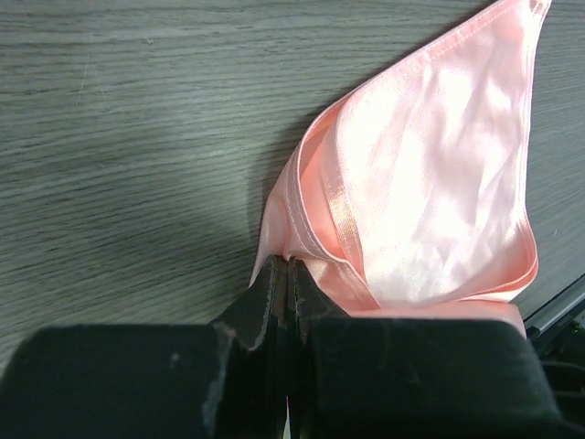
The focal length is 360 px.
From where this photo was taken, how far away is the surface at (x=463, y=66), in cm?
18.2
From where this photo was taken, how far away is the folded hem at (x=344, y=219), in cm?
16.6
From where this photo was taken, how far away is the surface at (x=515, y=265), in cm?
26.3
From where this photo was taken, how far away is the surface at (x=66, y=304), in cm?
11.2
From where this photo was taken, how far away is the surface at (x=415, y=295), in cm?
21.9
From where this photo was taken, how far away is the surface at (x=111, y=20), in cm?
9.6
